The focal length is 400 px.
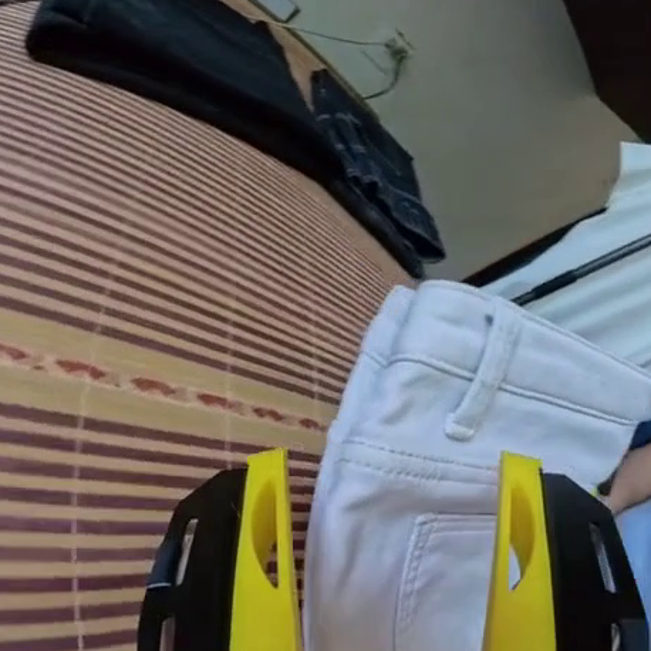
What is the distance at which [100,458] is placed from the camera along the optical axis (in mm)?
195

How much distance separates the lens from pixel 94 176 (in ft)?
0.963

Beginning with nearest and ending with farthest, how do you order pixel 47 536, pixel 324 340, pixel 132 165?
pixel 47 536
pixel 132 165
pixel 324 340

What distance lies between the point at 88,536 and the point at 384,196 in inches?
26.14

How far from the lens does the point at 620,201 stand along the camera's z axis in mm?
1045

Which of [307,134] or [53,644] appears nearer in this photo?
[53,644]

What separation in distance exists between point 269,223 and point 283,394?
0.687 feet

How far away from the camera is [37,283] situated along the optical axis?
8.60 inches

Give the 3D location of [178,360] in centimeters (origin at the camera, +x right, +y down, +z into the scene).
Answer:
(-10.2, 2.0, 27.1)

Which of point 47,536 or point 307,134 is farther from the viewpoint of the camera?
point 307,134

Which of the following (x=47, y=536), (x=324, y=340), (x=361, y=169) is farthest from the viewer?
(x=361, y=169)

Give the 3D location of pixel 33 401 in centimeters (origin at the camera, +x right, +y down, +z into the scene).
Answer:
(-15.7, 2.8, 18.3)

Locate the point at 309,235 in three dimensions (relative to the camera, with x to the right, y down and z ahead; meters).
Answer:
(-0.022, -0.114, 0.510)

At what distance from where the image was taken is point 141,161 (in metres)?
0.343

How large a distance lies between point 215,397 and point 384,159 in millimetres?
748

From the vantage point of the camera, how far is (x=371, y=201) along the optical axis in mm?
675

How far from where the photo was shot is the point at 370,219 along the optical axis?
2.214ft

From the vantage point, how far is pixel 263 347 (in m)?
0.344

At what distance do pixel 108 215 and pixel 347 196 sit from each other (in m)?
0.425

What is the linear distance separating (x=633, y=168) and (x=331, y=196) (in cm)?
105.7

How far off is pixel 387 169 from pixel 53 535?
0.838 meters

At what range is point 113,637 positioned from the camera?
14.1 cm
